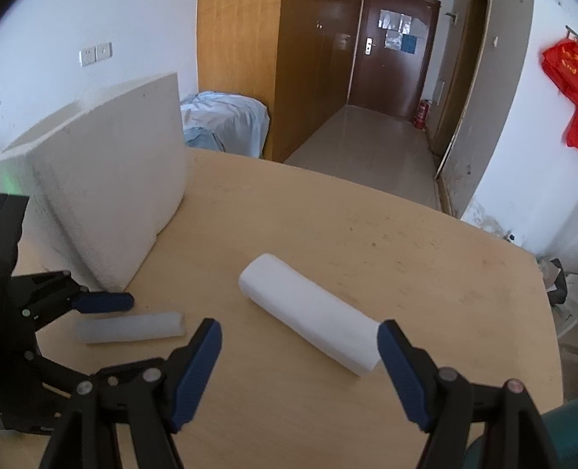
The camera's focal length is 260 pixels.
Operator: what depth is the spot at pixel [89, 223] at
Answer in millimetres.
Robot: 152 mm
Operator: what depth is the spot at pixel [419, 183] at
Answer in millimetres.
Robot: 1897 mm
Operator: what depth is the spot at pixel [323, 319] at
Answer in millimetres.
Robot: 163 mm
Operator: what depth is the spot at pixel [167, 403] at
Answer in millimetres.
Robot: 59 mm
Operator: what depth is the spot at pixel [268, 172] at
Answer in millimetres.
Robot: 365 mm
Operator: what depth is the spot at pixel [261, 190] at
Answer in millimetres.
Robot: 329 mm
